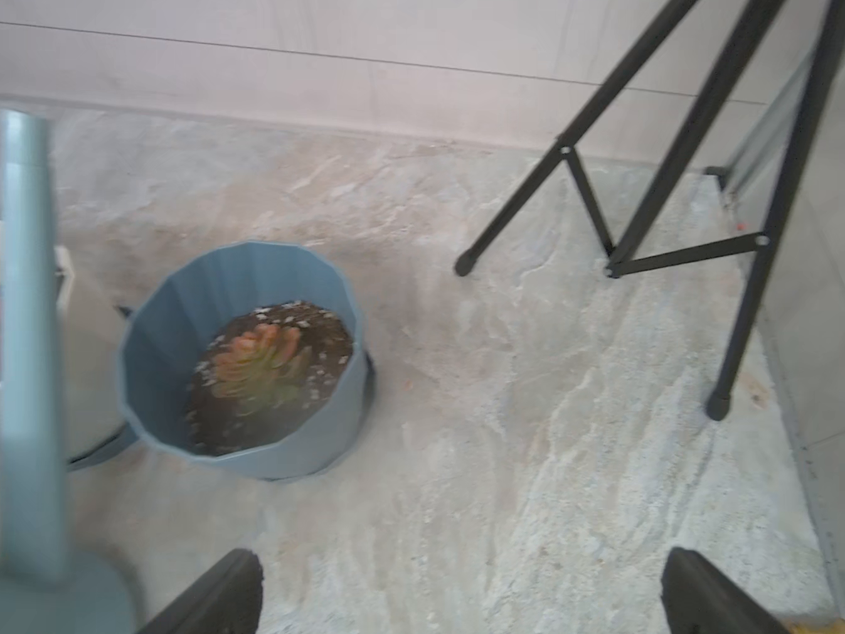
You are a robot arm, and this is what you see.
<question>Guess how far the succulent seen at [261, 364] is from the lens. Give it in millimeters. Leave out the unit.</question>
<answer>286</answer>
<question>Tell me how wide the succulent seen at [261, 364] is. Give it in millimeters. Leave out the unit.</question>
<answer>71</answer>
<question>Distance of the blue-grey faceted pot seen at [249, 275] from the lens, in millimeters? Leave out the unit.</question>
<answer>315</answer>
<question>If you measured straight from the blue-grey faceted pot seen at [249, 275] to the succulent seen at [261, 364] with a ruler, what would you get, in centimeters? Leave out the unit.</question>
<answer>7.0</answer>
